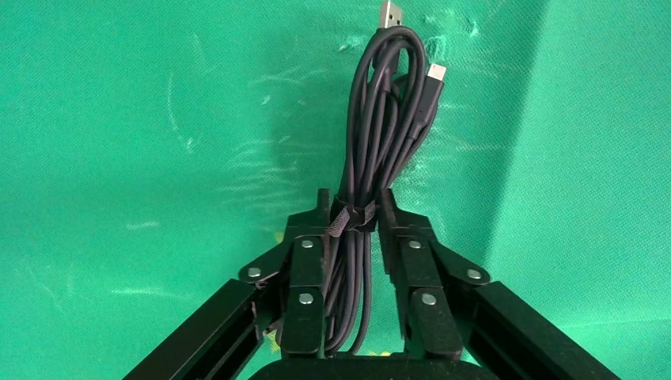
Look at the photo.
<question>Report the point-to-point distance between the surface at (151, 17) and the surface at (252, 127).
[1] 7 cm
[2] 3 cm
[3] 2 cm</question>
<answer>[1] 7 cm</answer>
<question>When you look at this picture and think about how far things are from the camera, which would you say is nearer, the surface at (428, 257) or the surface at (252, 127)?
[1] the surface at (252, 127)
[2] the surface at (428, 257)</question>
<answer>[2] the surface at (428, 257)</answer>
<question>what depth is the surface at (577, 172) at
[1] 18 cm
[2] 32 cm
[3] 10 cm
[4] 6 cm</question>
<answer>[1] 18 cm</answer>
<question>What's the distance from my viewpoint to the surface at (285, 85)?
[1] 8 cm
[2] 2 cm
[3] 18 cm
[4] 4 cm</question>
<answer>[3] 18 cm</answer>
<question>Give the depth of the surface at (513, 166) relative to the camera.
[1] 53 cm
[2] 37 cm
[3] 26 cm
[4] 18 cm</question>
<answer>[4] 18 cm</answer>
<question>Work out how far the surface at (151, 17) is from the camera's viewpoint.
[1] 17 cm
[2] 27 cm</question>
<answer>[1] 17 cm</answer>
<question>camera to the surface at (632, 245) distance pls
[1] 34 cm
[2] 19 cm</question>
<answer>[2] 19 cm</answer>
